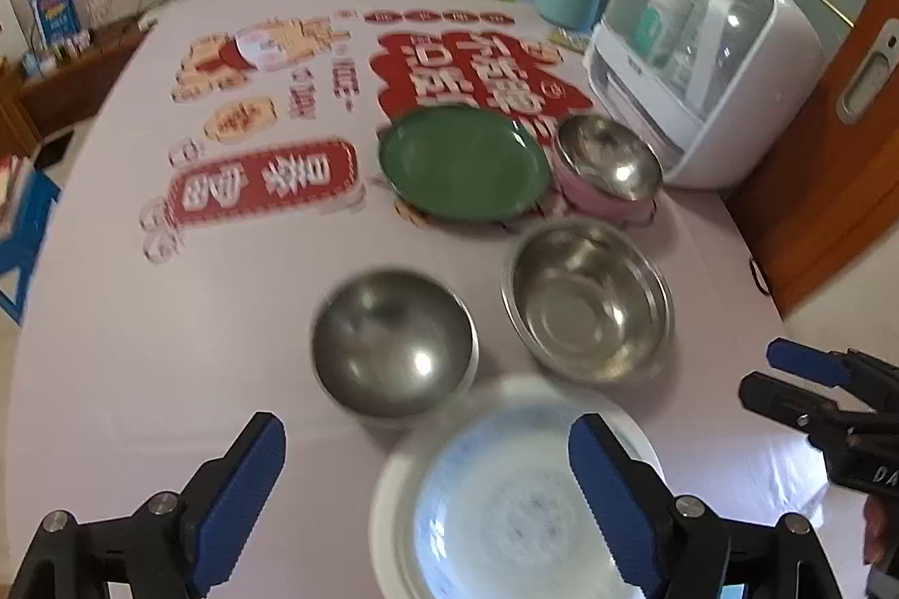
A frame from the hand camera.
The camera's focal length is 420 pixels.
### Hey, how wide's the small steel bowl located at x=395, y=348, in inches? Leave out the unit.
4.2

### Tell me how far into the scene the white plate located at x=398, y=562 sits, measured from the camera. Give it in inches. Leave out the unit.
9.9

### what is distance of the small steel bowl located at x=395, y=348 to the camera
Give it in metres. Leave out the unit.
0.298

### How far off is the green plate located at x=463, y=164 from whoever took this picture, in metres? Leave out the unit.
0.415

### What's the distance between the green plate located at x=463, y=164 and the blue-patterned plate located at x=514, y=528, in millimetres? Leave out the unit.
342

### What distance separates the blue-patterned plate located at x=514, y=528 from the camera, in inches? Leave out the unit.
10.7

